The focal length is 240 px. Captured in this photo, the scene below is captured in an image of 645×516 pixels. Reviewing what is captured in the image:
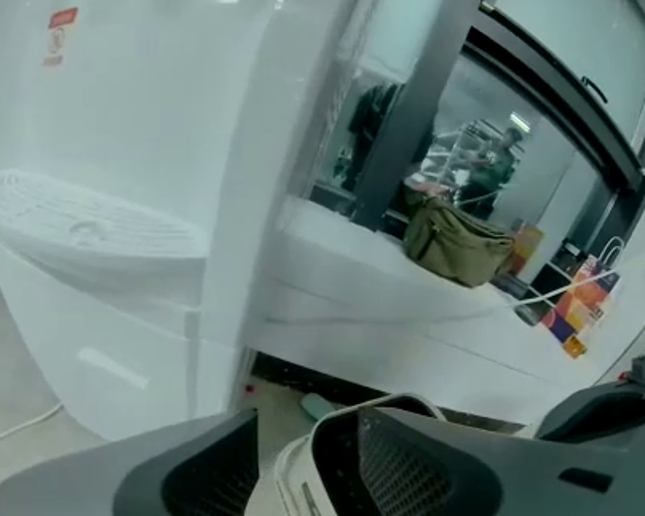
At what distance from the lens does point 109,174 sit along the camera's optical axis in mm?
120

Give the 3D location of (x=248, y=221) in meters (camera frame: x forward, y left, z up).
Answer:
(0.103, 0.032, 0.017)

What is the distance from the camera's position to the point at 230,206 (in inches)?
3.97

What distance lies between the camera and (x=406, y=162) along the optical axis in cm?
57.1

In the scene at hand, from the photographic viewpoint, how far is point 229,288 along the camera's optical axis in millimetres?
116

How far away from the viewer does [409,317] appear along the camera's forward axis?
1.509 ft

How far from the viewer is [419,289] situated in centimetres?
44.3

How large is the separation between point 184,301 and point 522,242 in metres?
1.16

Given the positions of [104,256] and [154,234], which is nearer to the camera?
[104,256]

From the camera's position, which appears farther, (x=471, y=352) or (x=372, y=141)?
(x=372, y=141)

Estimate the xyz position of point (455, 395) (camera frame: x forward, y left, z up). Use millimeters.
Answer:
(527, -358, -352)

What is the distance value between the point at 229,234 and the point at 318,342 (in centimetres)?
43.3

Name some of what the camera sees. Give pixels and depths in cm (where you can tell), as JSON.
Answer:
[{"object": "olive bag", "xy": [457, 245], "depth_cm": 48.7}, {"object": "white water dispenser", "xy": [120, 88]}, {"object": "drip tray", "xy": [83, 214]}]

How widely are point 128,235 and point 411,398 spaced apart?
47.2cm

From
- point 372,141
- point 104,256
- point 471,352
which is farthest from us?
point 372,141

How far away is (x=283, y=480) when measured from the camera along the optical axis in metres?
0.28

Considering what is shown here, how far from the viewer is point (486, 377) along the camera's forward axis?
1.653ft

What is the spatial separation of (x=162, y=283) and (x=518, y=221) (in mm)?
1113
